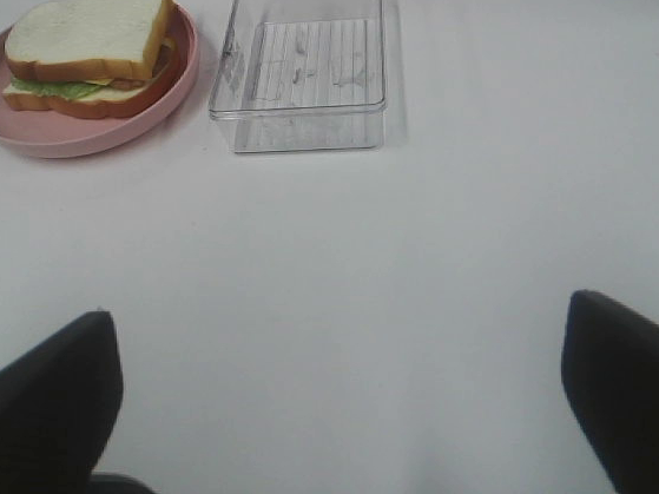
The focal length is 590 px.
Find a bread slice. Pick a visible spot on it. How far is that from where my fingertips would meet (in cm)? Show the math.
Where the fingertips would meet: pixel (332, 343), depth ~ 12.0 cm
Bread slice: pixel (91, 37), depth ~ 49.8 cm
Ahead = object depth - fingertip depth = 49.8 - 12.0 = 37.8 cm
Right of the fingertips ~ -20.1 cm
Down from the fingertips ~ -16.0 cm
Straight-line distance = sqrt(ahead**2 + right**2 + down**2) = sqrt(37.8**2 + (-20.1)**2 + (-16.0)**2) = 45.7 cm
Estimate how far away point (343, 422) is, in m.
0.327
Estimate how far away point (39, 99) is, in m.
0.501
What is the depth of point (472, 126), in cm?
46.1
